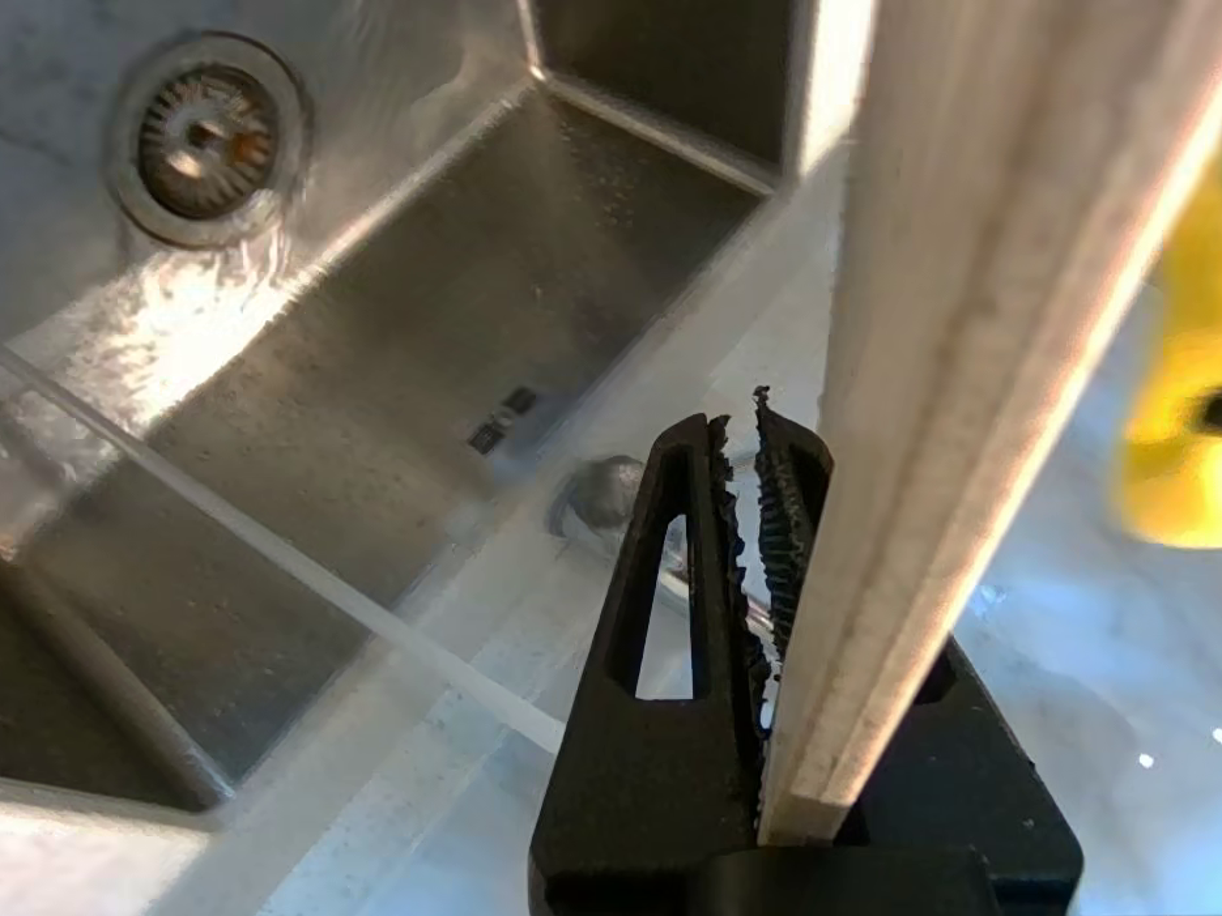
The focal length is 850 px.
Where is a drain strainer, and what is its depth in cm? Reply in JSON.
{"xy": [211, 122], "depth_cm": 44.5}
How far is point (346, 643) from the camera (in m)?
0.452
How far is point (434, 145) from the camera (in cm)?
57.1
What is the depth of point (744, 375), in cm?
61.1
